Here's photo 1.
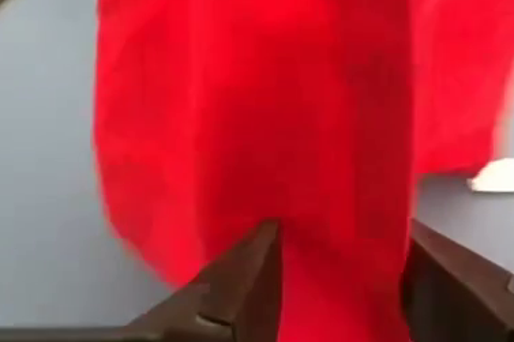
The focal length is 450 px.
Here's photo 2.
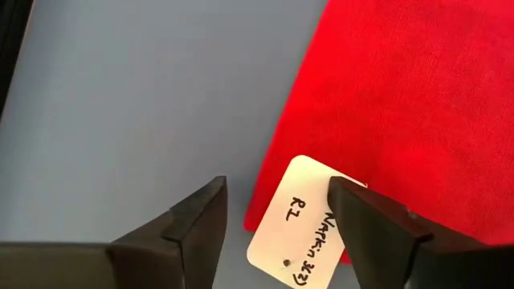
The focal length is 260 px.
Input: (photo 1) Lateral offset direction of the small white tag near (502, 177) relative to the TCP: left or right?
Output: right
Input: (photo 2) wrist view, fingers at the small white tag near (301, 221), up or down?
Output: down
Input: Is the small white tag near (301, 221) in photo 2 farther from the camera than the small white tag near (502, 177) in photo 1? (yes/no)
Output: no
